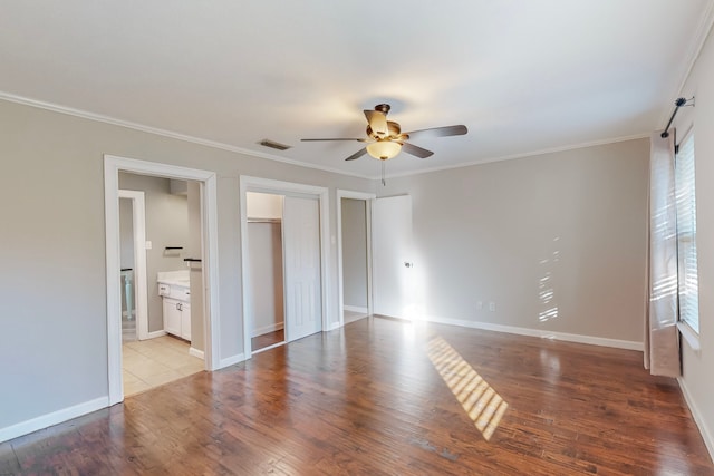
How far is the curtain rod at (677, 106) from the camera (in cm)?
233.4
